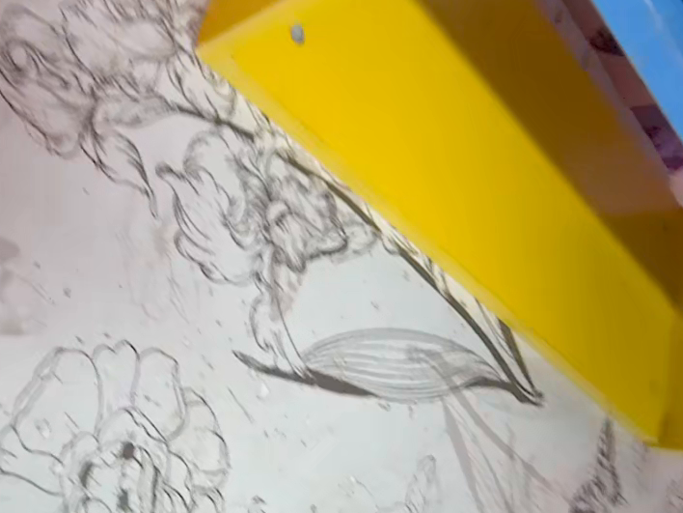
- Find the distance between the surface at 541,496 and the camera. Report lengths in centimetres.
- 48.4 cm
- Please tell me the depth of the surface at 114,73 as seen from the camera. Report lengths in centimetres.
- 24.6 cm
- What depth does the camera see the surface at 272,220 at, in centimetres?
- 31.0 cm
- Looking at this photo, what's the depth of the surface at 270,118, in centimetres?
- 31.3 cm
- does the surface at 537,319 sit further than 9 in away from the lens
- Yes
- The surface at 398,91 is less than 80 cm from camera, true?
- Yes
